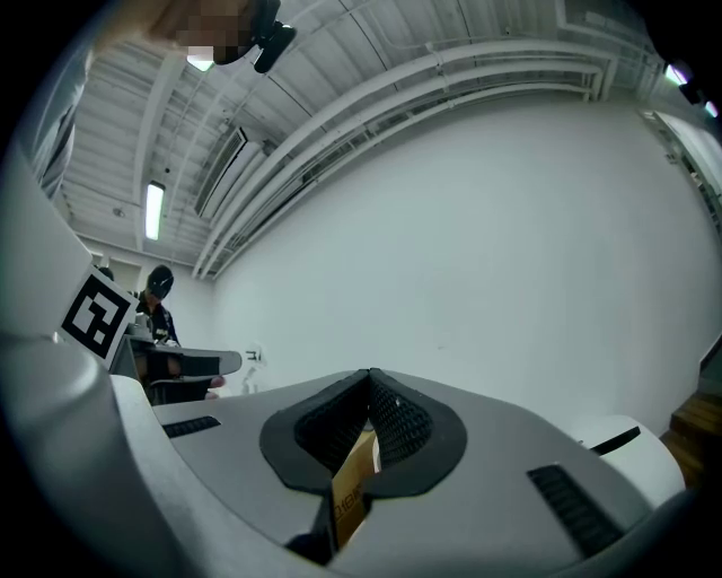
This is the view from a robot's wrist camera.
the point at (x=475, y=172) depth: 0.77 m.
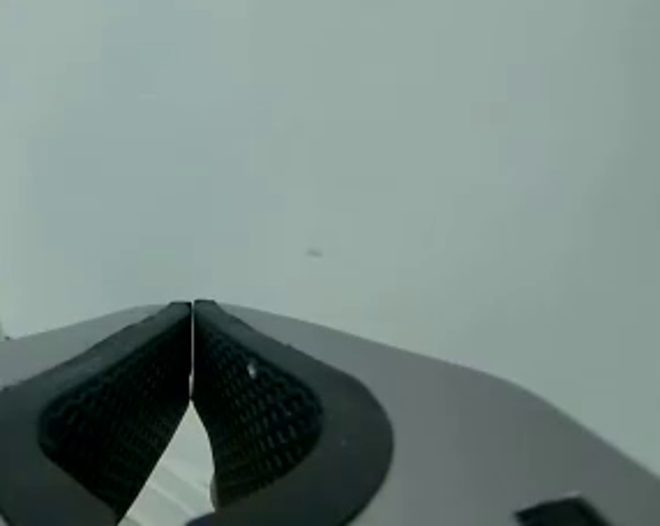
the point at (x=245, y=121) depth: 0.50 m.
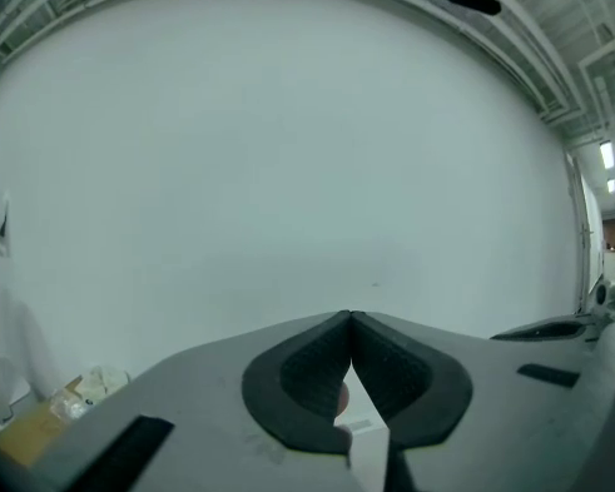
the point at (x=391, y=205) depth: 0.44 m.
